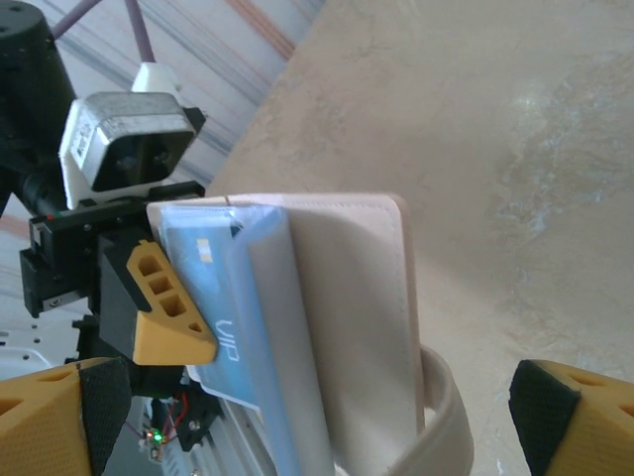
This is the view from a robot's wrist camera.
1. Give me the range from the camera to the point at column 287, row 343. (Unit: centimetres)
I'd estimate 12.5 centimetres.
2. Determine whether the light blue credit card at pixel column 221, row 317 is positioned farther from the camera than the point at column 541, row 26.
no
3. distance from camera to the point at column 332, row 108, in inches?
I'd say 21.6 inches.
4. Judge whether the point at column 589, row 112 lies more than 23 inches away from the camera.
no
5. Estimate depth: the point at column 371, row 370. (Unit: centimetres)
Close to 12.0 centimetres.
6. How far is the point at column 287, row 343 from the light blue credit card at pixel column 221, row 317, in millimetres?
Straight line: 65 millimetres.
